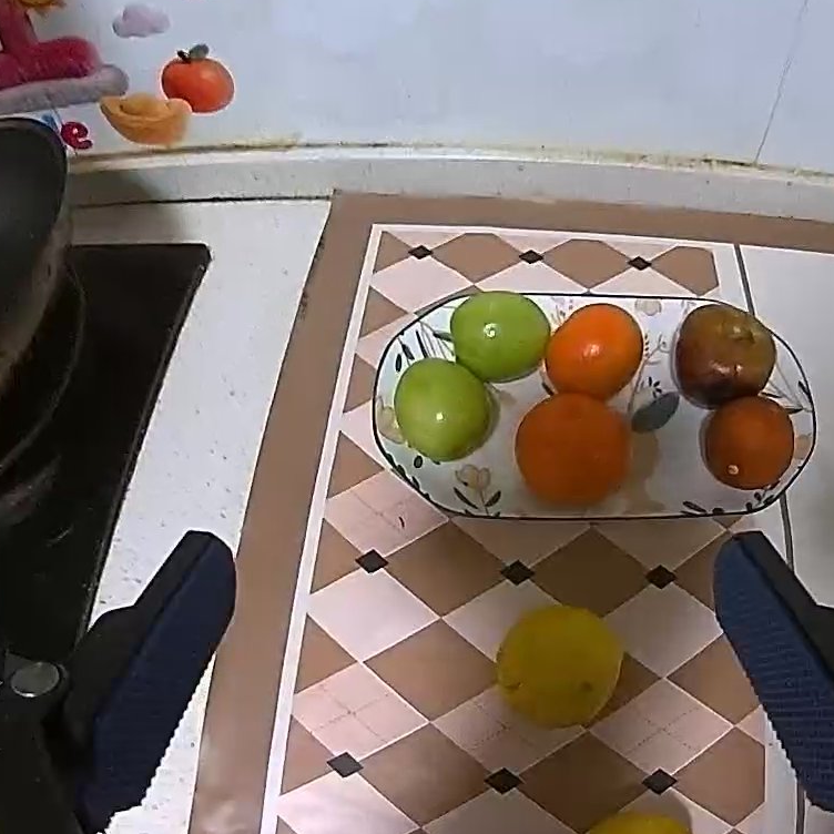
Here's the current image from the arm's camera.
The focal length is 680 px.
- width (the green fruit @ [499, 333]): 2.3 in
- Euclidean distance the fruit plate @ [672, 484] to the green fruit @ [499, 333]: 5.4 in
